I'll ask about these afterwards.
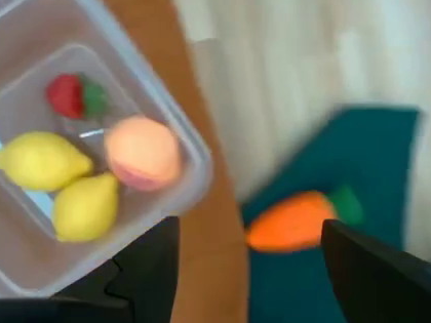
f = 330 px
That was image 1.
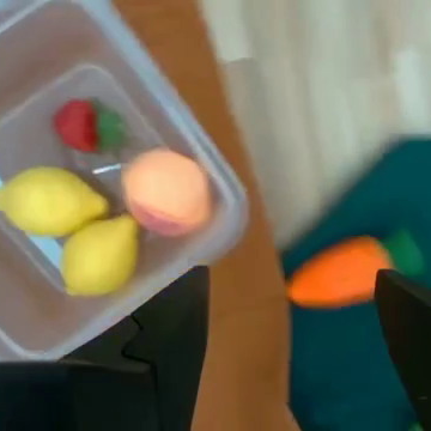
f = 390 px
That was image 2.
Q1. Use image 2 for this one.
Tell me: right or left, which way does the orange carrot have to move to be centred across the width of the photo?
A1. left

